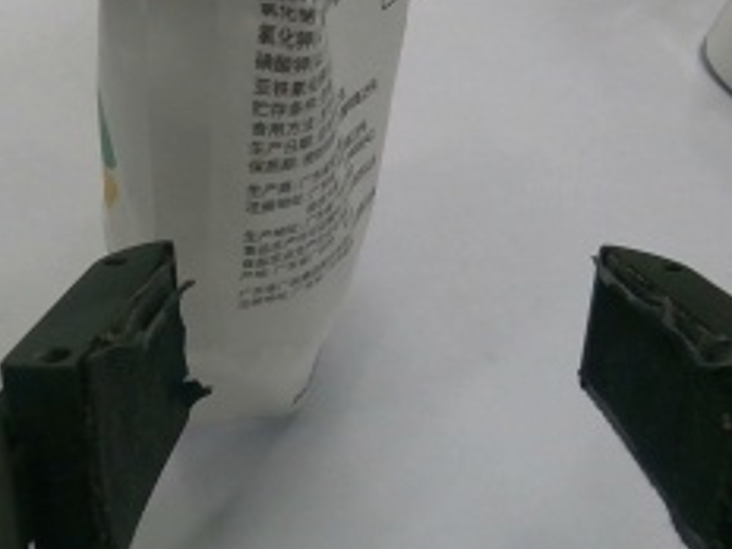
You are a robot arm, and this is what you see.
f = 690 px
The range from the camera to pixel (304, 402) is 0.165 m.
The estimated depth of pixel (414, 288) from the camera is 0.197 m.
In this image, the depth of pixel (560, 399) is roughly 0.184 m.
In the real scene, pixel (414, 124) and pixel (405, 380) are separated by 0.107 m, point to point.
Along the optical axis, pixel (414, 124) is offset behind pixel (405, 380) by 0.070 m.
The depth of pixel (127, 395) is 0.078 m.
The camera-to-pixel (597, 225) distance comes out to 0.234 m.
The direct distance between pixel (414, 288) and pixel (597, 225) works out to 0.077 m.
